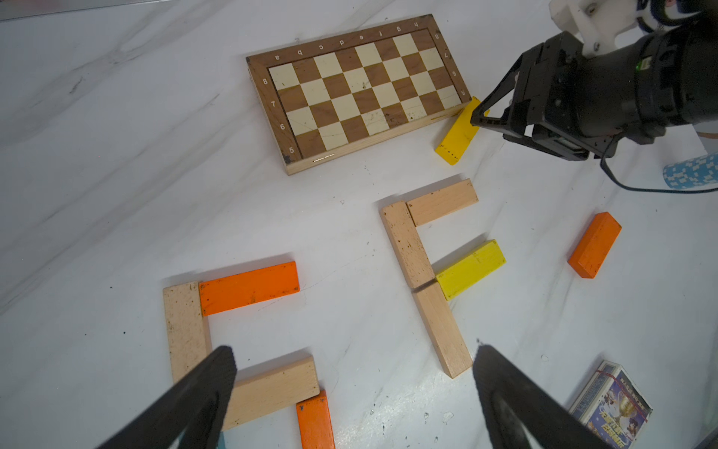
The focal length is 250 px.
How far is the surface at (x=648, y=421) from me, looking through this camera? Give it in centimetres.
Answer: 28.8 cm.
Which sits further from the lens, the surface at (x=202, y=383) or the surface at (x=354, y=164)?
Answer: The surface at (x=354, y=164).
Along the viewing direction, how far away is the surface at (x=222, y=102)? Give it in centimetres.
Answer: 28.4 cm.
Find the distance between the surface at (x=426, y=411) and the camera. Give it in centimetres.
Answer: 26.5 cm.
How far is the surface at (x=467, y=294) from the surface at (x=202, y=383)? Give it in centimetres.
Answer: 28.6 cm.
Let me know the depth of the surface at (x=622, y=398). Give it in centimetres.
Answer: 28.8 cm.
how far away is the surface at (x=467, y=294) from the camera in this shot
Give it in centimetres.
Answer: 29.7 cm.
